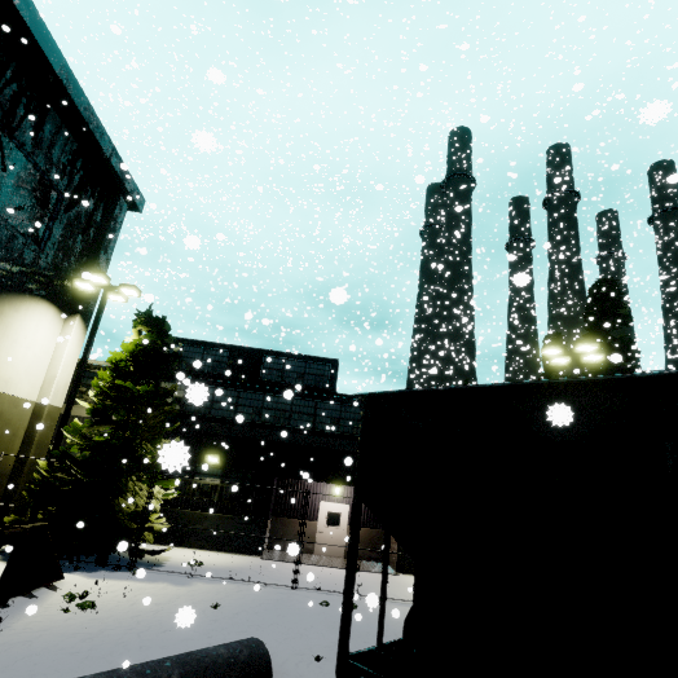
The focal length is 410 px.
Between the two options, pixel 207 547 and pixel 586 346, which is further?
pixel 207 547

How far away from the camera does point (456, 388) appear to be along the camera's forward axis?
13.2ft

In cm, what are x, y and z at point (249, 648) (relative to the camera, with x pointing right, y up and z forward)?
(-161, -556, 731)

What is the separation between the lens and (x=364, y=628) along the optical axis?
10.6m

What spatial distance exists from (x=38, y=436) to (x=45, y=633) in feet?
32.7

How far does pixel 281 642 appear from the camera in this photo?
356 inches

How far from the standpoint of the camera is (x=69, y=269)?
17229 mm

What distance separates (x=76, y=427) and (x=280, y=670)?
10962 mm

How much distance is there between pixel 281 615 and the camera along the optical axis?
10836 millimetres

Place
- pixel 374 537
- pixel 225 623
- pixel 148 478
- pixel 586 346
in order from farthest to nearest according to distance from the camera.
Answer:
pixel 374 537 > pixel 586 346 > pixel 148 478 > pixel 225 623

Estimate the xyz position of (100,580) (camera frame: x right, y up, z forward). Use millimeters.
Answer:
(-6936, -7024, 11873)

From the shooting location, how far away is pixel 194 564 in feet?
48.2

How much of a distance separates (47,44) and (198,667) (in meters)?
17.4

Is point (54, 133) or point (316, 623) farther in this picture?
point (54, 133)

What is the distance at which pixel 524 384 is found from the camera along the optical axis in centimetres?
360

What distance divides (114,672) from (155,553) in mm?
9888

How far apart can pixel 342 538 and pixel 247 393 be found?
28.4ft

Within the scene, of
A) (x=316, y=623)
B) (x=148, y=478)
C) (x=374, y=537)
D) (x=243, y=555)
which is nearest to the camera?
(x=316, y=623)

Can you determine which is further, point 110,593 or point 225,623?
point 110,593

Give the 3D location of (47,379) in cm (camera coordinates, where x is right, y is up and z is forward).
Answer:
(-1167, -165, 1650)

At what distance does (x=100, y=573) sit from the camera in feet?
41.1

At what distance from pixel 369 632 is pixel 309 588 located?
4125mm

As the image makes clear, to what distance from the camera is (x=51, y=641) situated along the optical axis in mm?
7718
